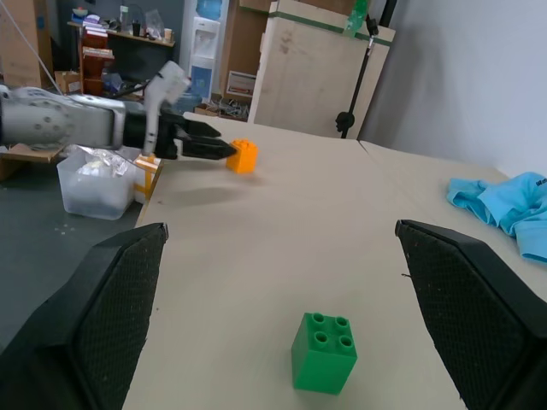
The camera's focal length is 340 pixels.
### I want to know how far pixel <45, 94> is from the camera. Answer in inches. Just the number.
14.0

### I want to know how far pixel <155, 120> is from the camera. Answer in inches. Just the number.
15.6

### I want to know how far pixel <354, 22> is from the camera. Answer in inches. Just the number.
47.1

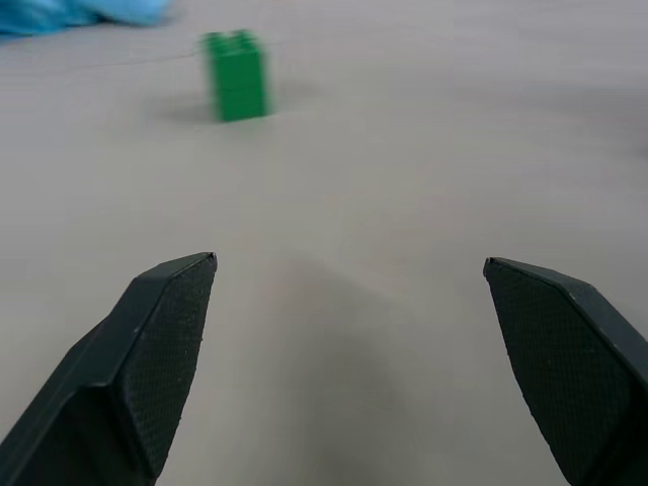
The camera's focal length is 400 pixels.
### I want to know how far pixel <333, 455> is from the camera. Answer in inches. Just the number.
3.4

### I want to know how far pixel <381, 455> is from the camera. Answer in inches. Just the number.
3.3

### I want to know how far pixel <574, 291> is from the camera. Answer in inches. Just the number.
2.9

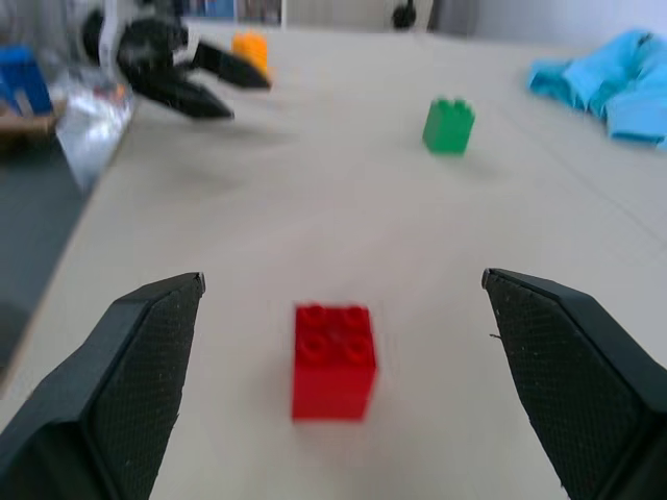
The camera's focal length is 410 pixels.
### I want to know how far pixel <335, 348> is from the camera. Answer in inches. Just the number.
6.2

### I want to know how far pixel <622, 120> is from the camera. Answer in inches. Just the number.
17.7

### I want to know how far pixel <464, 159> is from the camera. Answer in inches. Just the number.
14.6

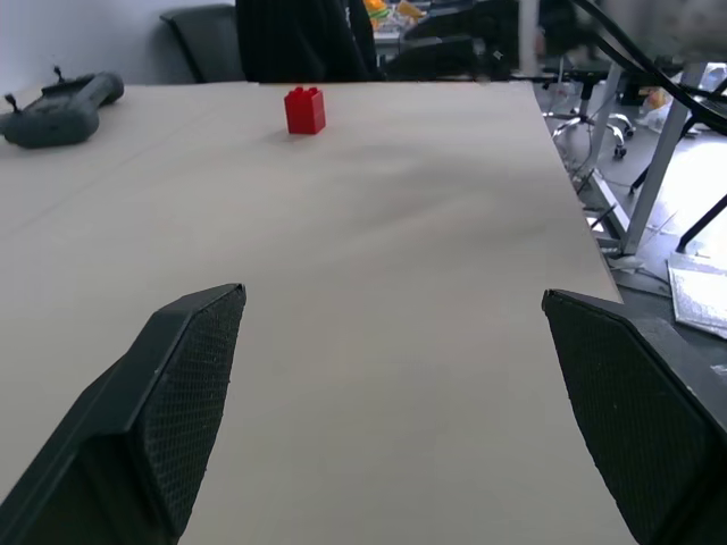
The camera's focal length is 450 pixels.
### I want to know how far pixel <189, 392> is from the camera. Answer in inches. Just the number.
2.7

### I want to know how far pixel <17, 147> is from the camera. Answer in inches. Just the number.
21.0

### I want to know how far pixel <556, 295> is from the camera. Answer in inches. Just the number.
3.8

